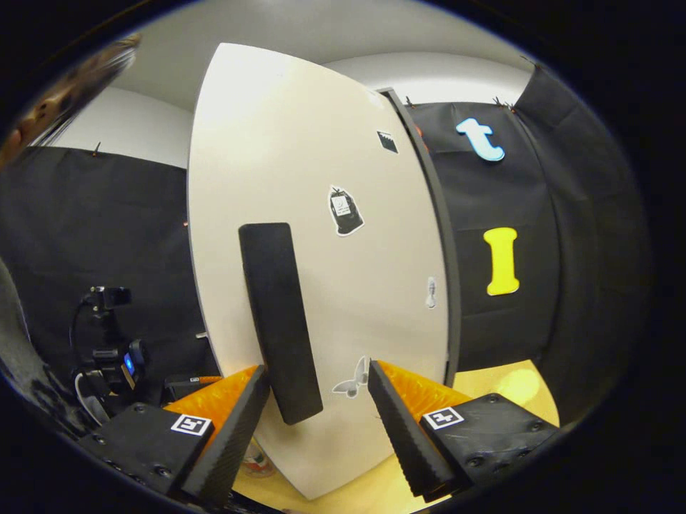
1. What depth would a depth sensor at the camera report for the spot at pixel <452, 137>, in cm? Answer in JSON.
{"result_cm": 81.7}
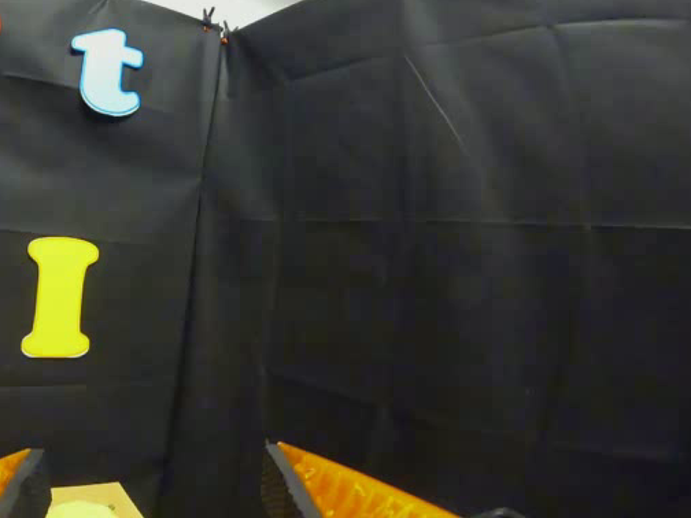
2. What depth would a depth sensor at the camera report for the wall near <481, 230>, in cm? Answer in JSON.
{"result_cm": 68.4}
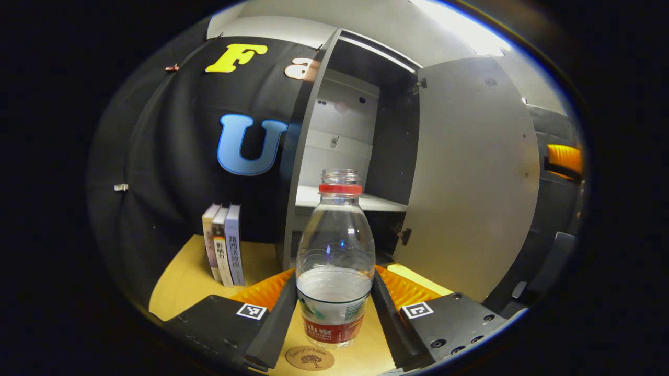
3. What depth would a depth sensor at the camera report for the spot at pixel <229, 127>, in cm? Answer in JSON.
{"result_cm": 59.4}
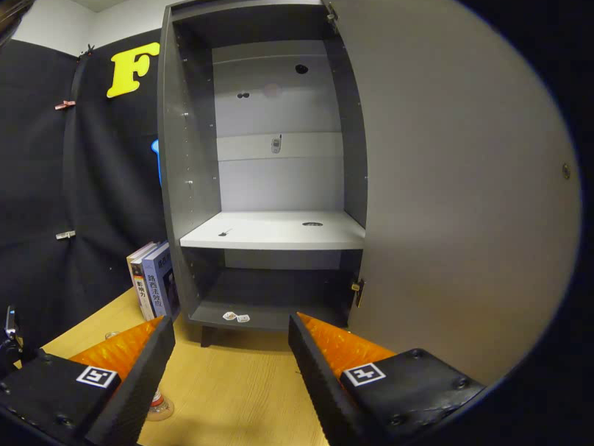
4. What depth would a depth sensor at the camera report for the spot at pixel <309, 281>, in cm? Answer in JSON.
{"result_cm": 63.6}
